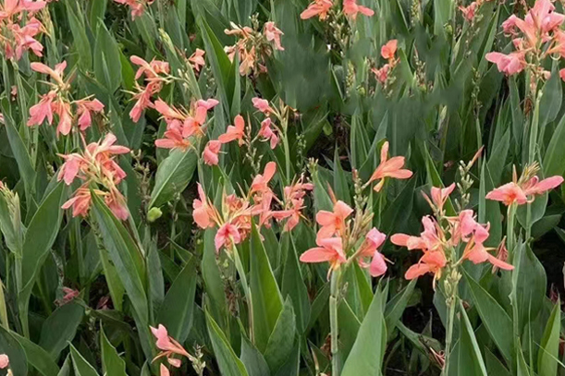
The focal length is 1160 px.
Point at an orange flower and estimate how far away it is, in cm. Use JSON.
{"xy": [388, 169], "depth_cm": 243.5}
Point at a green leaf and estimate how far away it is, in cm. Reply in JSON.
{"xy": [123, 257], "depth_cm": 259.3}
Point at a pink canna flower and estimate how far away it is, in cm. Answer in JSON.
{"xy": [523, 189], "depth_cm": 242.7}
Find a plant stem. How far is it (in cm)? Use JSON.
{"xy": [335, 326], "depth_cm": 218.3}
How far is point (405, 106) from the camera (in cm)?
329.0
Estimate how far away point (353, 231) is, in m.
2.149
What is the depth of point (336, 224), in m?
2.138
